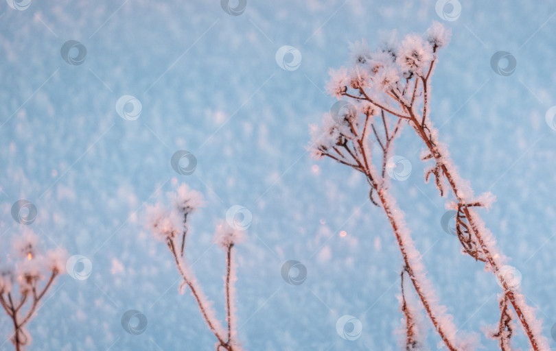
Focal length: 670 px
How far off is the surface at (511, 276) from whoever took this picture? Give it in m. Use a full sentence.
In this image, the depth of the surface at (511, 276) is roughly 0.209 meters.
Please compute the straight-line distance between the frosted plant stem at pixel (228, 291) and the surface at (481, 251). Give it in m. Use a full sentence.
The direct distance between the frosted plant stem at pixel (228, 291) and the surface at (481, 251) works out to 0.083 meters.
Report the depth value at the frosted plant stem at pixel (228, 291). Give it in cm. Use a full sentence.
The frosted plant stem at pixel (228, 291) sits 22.5 centimeters from the camera.
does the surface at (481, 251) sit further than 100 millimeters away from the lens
yes
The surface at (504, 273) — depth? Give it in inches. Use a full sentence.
The surface at (504, 273) lies at roughly 8.2 inches from the camera.
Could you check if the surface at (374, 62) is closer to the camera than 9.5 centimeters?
no
